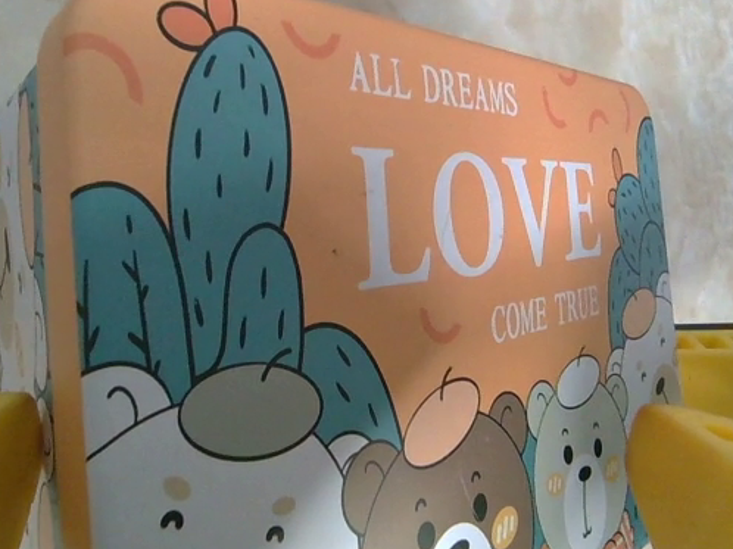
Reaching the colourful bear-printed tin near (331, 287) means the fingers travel 0.1 cm to the left, 2.2 cm up and 0.9 cm forward.
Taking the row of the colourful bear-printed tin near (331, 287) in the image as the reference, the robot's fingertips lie below it.
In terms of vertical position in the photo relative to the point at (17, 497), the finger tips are further up.
